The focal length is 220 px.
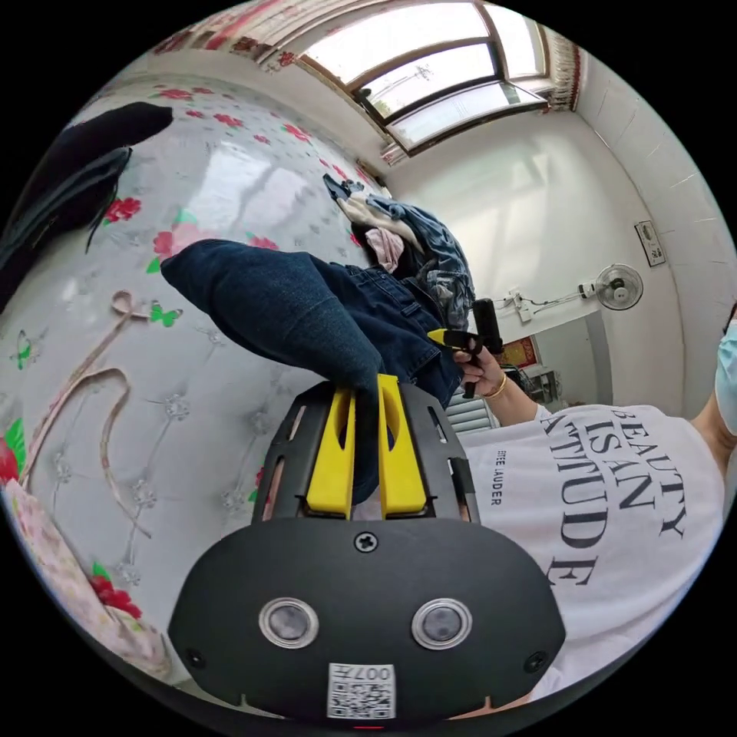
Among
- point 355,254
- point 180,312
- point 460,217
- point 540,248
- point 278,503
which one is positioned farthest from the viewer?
point 460,217

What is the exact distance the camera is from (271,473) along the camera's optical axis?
6.8cm

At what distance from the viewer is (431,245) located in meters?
1.05

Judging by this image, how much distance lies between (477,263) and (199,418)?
2870 millimetres

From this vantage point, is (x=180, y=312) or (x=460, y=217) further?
(x=460, y=217)

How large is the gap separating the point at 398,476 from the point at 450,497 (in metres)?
0.02

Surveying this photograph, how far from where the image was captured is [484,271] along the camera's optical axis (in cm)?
221.3

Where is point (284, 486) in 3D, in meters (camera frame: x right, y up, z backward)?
(-0.029, -0.038, -0.064)

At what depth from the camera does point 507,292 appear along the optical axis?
2.15 meters

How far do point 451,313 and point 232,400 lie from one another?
3.812ft

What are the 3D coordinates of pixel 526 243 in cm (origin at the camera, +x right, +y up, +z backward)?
(180.8, 151.7, -184.1)

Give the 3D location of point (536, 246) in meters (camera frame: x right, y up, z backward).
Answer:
(1.912, 1.472, -1.787)

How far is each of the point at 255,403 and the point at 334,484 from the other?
370 millimetres

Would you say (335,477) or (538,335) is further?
(538,335)

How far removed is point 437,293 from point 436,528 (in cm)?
122.3

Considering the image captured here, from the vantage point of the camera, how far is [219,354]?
13.43 inches

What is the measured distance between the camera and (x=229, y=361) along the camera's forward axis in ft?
1.16

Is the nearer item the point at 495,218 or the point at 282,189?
the point at 282,189

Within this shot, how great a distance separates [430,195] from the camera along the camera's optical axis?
2148 mm

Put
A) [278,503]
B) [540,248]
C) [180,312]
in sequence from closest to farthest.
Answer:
[278,503]
[180,312]
[540,248]

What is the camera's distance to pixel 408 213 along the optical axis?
1.02m

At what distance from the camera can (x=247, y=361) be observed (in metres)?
0.38

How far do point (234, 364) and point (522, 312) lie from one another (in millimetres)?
2733
